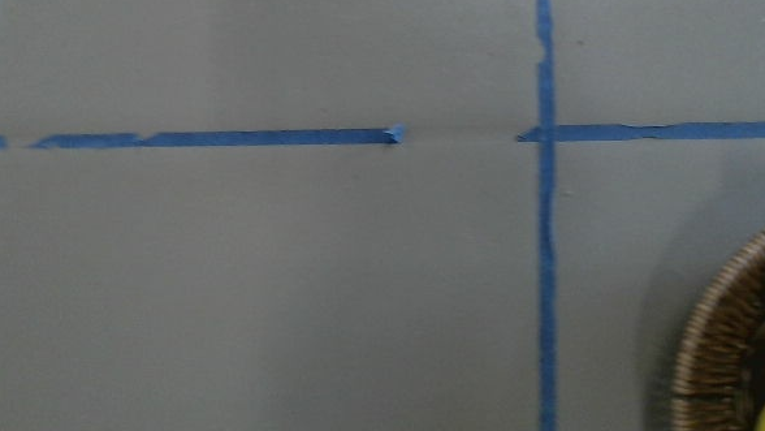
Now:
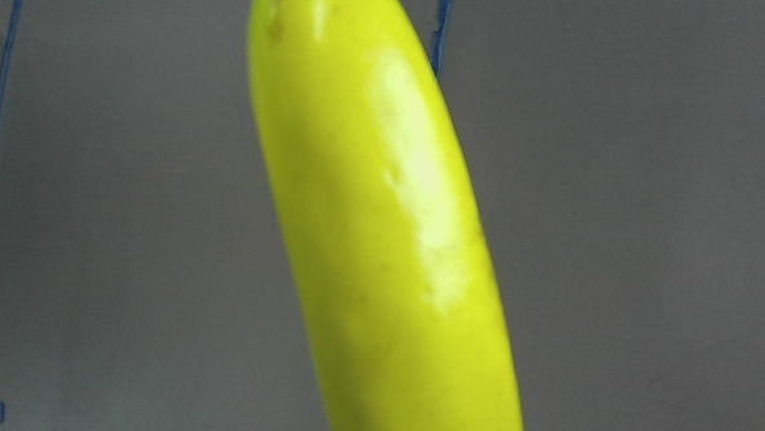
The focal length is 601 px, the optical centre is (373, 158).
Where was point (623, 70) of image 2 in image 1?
[116, 234]
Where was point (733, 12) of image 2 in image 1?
[192, 178]
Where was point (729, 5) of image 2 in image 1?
[189, 172]
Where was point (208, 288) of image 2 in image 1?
out of view
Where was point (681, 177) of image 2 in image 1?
[164, 324]
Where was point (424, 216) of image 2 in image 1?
out of view
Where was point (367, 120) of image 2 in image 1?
out of view
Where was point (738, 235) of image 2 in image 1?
[209, 369]
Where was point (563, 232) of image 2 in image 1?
[78, 387]
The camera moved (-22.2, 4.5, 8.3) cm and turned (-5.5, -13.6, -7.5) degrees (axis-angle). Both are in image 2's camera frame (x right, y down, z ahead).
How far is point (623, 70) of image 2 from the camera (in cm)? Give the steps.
In image 1: (116, 234)
Lens distortion: small
Corrected for the turn = (116, 234) rotated by (5.5, 13.6, 7.5) degrees = (269, 150)
Shift in x = 269 − 623 = -354 px
Pixels from centre = 269 − 373 = -104 px
Depth = (focal length × move right − pixels from centre × move ahead) / shift = (601 × (-22.2) − (-104) × 8.3) / (-354) = (-13342.2 − (-863.2)) / (-354) = -12479 / (-354) = 35.3 cm
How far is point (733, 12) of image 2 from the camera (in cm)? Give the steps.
In image 1: (192, 178)
Lens distortion: small
Corrected for the turn = (192, 178) rotated by (5.5, 13.6, 7.5) degrees = (342, 107)
Shift in x = 342 − 733 = -391 px
Pixels from centre = 342 − 373 = -31 px
Depth = (focal length × move right − pixels from centre × move ahead) / shift = (601 × (-22.2) − (-31) × 8.3) / (-391) = (-13342.2 − (-257.3)) / (-391) = -13084.9 / (-391) = 33.5 cm
